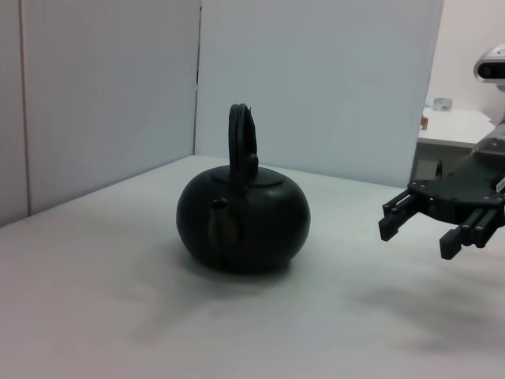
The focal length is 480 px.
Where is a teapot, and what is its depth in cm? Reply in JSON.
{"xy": [245, 213], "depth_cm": 42.1}
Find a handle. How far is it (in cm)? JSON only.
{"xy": [245, 162], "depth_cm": 43.5}
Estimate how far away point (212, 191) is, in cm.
44.1
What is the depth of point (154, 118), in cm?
77.3
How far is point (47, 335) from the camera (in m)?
0.35
